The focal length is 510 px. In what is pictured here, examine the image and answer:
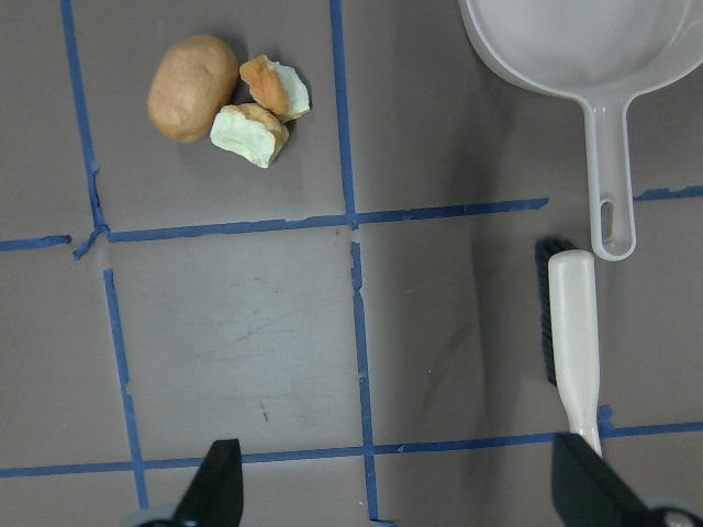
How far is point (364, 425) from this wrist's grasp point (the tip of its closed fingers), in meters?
0.38

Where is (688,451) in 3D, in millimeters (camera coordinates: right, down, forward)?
(343, 192, 522)

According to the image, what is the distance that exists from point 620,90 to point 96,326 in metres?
0.53

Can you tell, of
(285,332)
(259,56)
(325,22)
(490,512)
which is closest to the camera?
(259,56)

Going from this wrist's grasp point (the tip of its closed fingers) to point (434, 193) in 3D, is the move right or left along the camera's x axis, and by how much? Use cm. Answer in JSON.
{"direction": "right", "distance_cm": 6.3}

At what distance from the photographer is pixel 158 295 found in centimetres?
49.7

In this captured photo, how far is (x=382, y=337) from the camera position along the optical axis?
503mm

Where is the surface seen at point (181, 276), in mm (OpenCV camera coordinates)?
(-167, 10, 494)

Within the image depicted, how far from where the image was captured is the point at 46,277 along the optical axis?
495mm

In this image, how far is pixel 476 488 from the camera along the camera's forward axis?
0.53 metres

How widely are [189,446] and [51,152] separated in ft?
1.04

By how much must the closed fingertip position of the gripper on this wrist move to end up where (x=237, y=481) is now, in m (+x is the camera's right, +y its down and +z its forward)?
(-0.045, 0.003, -0.019)

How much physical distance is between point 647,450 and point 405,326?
283 mm

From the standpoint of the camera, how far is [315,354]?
506 mm

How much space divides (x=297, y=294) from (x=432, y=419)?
188 mm

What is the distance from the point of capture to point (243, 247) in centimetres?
48.8

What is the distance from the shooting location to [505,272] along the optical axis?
49.0 centimetres

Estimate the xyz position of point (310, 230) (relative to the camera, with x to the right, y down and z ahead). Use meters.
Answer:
(-0.042, -0.034, 0.484)

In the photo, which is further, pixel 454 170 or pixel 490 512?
pixel 490 512

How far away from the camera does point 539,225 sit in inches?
18.94

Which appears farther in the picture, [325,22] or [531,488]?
[531,488]

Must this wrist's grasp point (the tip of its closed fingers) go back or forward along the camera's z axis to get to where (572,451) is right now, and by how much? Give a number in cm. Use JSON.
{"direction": "back", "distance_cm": 2.7}

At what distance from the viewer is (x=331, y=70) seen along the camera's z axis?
0.46m

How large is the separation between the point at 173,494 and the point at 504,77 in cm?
52.8

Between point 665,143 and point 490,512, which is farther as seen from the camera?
point 490,512

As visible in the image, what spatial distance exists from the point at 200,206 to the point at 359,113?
0.567 feet

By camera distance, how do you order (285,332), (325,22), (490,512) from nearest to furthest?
(325,22)
(285,332)
(490,512)
